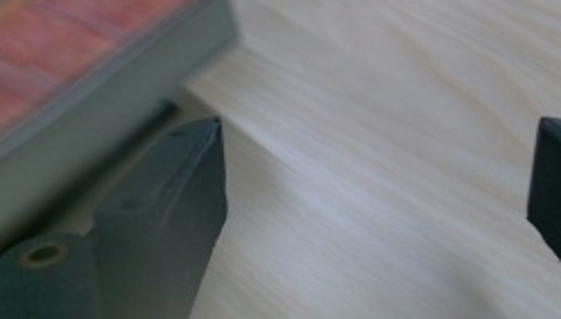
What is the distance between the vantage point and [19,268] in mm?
66

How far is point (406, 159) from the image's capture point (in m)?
0.146

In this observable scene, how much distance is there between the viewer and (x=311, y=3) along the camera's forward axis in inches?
7.16

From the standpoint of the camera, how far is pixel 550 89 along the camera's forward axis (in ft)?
0.497

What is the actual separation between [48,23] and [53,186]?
3.5 centimetres

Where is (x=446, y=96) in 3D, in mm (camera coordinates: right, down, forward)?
(54, -21, 155)

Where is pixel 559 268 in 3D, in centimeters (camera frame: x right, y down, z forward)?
(7.4, 2.9, 12.6)

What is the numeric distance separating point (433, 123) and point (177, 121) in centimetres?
8.2

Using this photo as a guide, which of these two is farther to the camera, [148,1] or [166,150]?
[148,1]

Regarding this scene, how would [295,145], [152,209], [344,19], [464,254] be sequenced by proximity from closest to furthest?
[152,209]
[464,254]
[295,145]
[344,19]

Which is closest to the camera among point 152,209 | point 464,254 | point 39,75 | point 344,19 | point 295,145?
point 152,209

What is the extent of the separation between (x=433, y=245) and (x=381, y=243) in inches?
0.56

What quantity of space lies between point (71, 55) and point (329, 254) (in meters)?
0.080

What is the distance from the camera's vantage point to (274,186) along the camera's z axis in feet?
0.485

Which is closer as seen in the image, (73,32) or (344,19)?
(73,32)

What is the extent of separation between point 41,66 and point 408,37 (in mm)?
116

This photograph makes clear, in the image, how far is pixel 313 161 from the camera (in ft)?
0.492

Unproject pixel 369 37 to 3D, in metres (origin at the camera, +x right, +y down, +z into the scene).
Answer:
(0.032, -0.044, 0.171)

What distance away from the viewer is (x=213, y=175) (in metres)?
0.094

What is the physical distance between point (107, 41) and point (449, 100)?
0.103 metres

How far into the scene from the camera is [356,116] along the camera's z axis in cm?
15.6

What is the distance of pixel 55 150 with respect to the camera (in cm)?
10.8

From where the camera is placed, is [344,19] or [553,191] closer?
[553,191]
